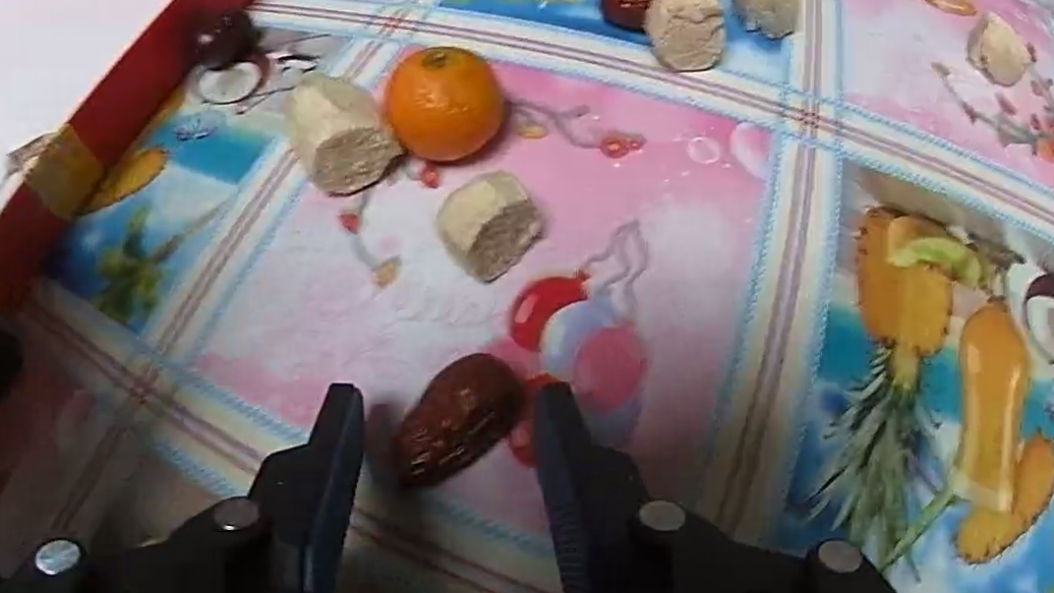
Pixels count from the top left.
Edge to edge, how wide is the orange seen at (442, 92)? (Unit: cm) 3.0 centimeters
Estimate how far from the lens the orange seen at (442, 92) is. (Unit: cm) 14.9 centimeters
